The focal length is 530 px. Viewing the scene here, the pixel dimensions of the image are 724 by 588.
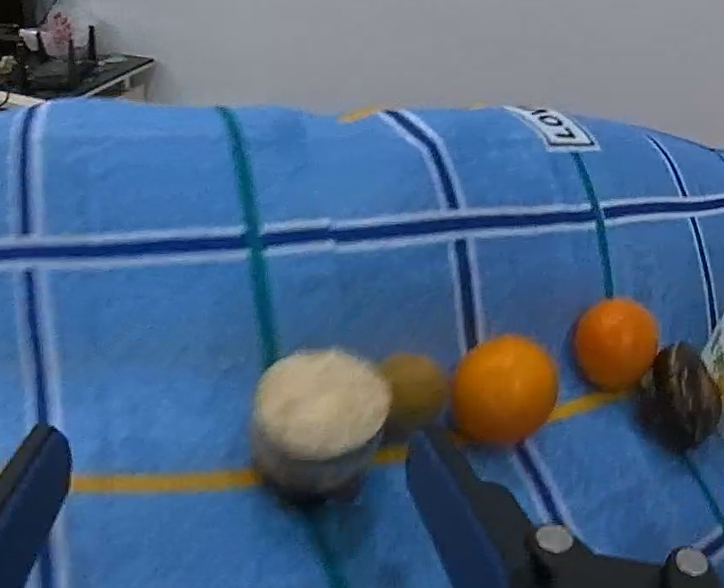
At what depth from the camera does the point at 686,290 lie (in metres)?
0.239

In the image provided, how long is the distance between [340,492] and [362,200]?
10.1 cm

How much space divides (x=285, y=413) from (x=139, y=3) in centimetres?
142.3

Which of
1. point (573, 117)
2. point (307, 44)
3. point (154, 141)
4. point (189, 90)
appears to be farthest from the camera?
point (189, 90)

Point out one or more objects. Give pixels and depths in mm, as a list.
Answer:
- blue plaid cloth (167, 309): 165 mm

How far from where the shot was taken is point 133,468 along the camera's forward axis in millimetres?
142

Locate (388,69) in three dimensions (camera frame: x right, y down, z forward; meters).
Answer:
(0.078, -0.496, 1.105)

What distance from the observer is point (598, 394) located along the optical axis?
8.01 inches

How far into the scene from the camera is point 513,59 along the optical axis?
99.5cm

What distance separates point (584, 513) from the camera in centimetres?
16.1

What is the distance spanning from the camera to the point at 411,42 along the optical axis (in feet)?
3.441

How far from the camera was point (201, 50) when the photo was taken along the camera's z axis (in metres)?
1.216

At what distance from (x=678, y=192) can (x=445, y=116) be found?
14.4 cm

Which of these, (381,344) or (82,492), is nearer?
(82,492)

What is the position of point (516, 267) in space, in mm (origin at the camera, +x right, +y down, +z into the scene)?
(62, -10, 205)

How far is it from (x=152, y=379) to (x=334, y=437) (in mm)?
69

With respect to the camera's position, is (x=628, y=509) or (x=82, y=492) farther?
(x=628, y=509)

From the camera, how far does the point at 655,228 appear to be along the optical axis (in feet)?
0.770
